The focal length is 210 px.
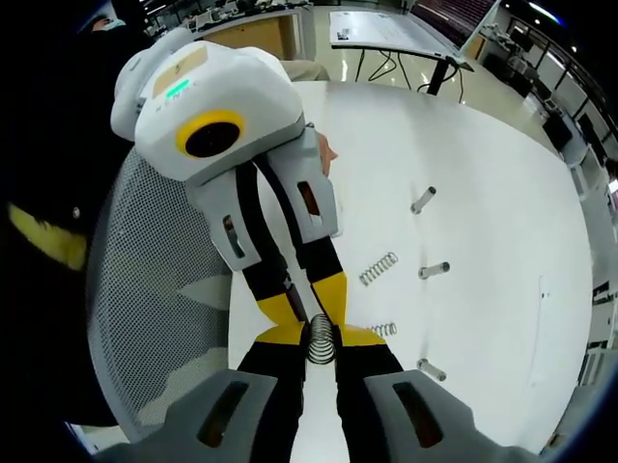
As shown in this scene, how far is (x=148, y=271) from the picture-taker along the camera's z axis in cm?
17.9

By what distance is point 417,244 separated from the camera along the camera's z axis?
0.838ft

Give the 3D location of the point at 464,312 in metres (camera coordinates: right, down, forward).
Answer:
(0.211, 0.109, 0.222)

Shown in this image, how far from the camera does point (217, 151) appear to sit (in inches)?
2.79

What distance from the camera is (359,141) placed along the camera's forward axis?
31.1 cm

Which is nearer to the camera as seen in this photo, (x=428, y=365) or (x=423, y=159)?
(x=428, y=365)

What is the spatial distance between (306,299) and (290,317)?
124 mm

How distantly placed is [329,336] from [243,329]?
0.173 metres

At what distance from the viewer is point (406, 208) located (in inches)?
10.67

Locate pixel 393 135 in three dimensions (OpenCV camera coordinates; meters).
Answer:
(0.135, -0.179, 0.314)

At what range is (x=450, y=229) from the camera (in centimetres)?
25.9

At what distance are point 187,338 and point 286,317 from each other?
0.195m

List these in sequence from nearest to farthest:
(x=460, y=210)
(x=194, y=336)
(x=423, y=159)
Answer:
(x=194, y=336) → (x=460, y=210) → (x=423, y=159)

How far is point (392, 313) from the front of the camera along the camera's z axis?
0.231 meters

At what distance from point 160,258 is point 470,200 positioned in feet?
1.528

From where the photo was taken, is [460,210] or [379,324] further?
[460,210]

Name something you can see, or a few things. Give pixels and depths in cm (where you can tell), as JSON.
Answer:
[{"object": "mesh chair", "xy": [165, 290]}, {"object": "spring", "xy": [319, 341], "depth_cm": 10.2}]

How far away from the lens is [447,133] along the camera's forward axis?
31.7cm
